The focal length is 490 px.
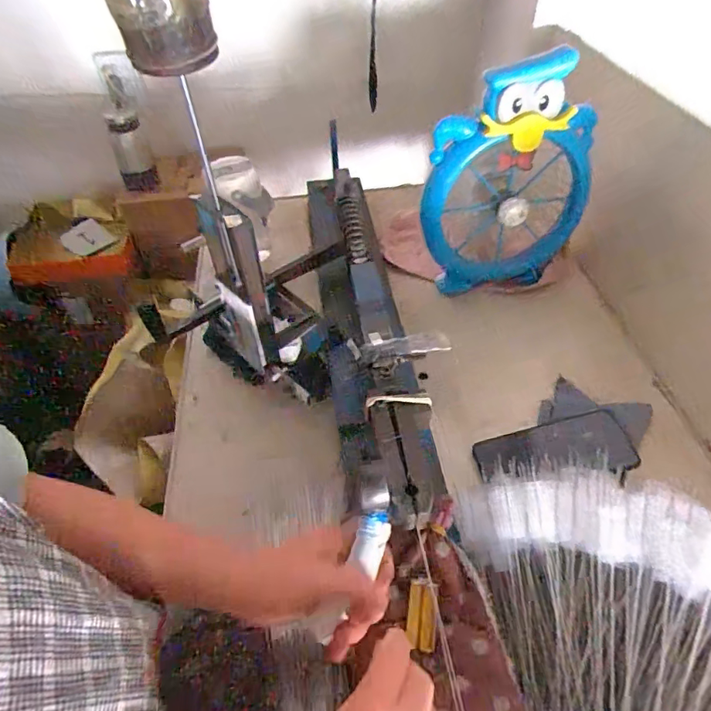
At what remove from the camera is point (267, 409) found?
2.083 ft

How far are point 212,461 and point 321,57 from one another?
3.333 ft

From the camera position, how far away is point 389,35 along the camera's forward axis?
1.128 metres

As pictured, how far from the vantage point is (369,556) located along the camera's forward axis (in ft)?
1.184

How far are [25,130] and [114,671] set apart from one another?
1300 mm

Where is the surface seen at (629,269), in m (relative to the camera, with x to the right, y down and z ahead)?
(0.374, -0.118, 0.670)

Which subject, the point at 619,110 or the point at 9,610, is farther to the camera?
the point at 619,110

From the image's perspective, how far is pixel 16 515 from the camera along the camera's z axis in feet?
0.893

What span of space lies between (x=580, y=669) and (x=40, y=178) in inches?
57.44

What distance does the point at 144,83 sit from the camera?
109.2 centimetres

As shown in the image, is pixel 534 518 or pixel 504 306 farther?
pixel 504 306

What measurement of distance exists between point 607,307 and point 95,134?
112.1 cm

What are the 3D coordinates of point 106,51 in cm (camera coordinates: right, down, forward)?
(-53.7, -65.5, 105.7)

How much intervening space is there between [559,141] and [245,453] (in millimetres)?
558

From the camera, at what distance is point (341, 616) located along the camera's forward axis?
0.360m

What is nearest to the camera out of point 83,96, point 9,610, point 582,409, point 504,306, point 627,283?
point 9,610

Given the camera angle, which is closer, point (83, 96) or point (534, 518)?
point (534, 518)

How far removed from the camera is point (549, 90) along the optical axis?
1.868 feet

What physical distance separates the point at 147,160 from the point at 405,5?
669 mm

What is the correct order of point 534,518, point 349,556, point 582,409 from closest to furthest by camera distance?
point 349,556 < point 534,518 < point 582,409

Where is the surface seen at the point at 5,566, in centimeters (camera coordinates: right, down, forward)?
(-17.5, 10.5, 24.6)

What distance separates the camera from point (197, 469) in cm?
58.8

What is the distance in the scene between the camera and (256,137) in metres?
1.452
